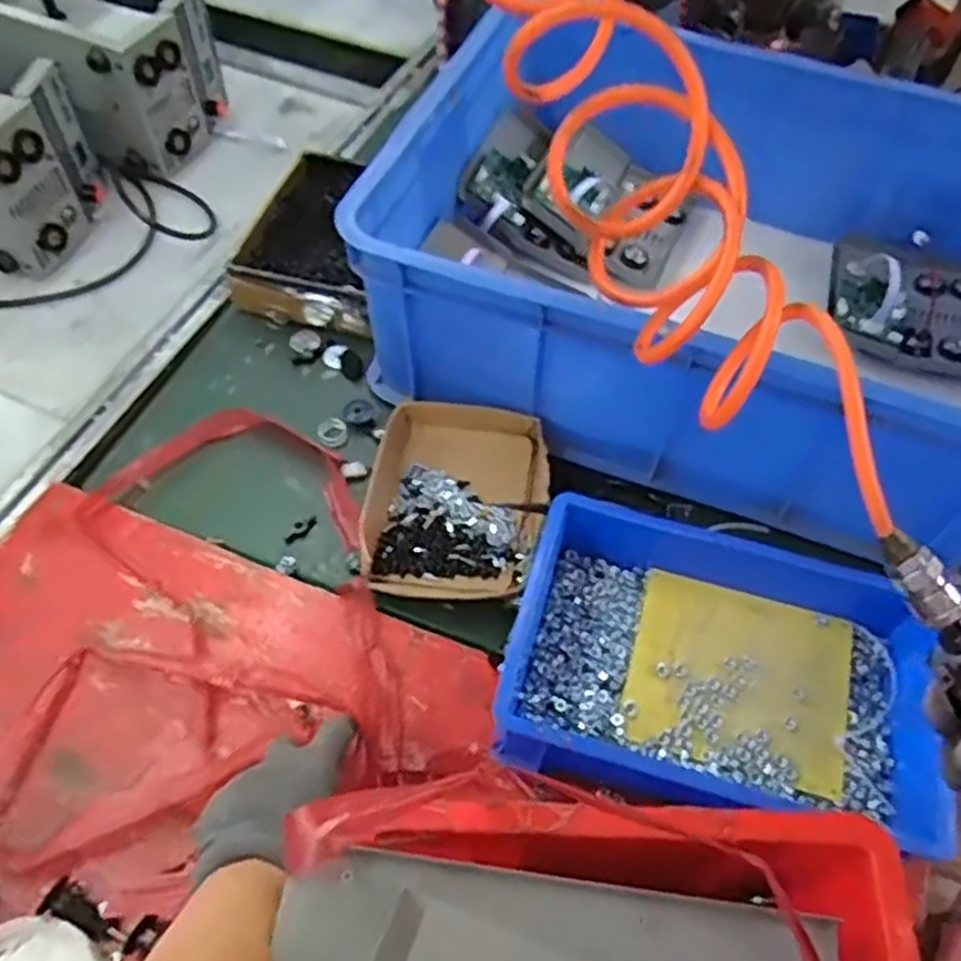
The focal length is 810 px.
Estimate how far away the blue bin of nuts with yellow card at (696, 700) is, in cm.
59.9
